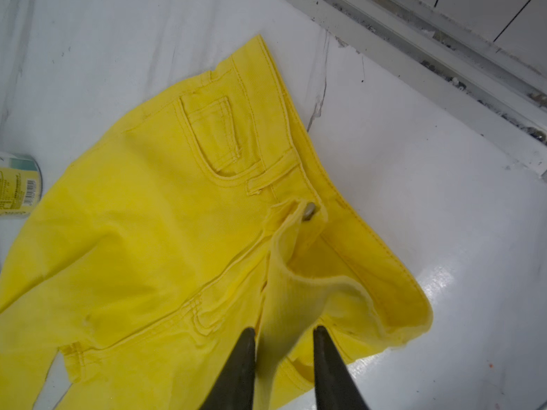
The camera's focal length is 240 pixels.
Compute the depth of the point at (413, 55) in camera coordinates. Reply in plain English. It's 19.8 cm away.
Give the depth of the point at (508, 398) relative to the camera. Reply in plain English. 15.9 cm, roughly.
Give the depth of the point at (263, 272) relative to the camera. Reply in plain English. 20.0 cm or so.
From the camera, how far is the point at (75, 84)? Reply in plain English. Its depth is about 29.9 cm.
Give me the direct distance from the point at (263, 272) to the point at (143, 146). Reply in plain English. roughly 17.0 cm
Kindly provide the distance between the point at (103, 119) and the point at (413, 55). Reply in plain English. About 33.3 cm apart.
Please tell me the depth of the point at (313, 116) as seen from the camera. Reply in plain English. 20.5 cm or so.
